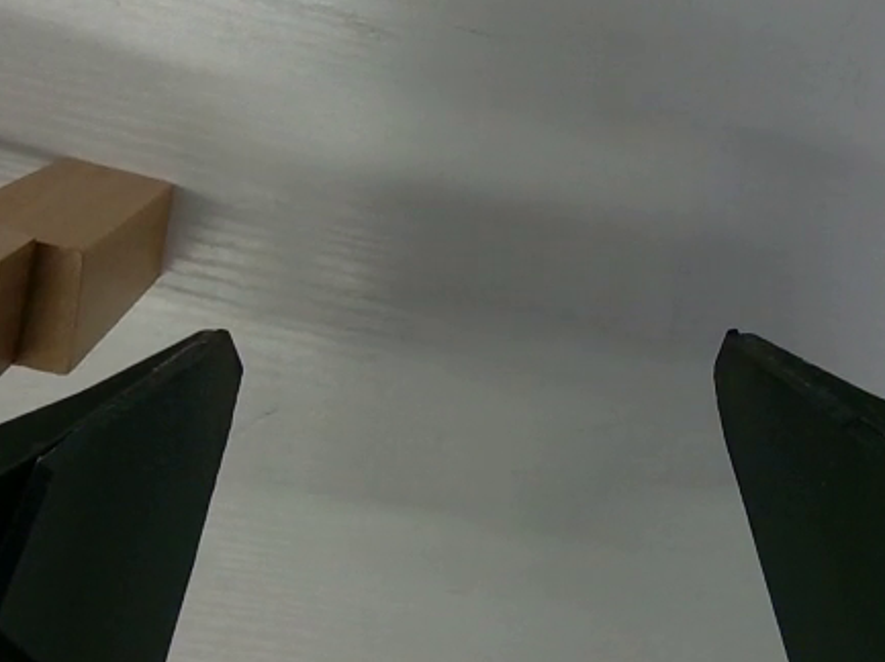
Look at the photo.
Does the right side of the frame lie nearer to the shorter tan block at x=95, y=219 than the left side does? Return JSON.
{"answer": "no"}
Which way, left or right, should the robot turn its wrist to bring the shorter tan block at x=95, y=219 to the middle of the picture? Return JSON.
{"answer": "left"}
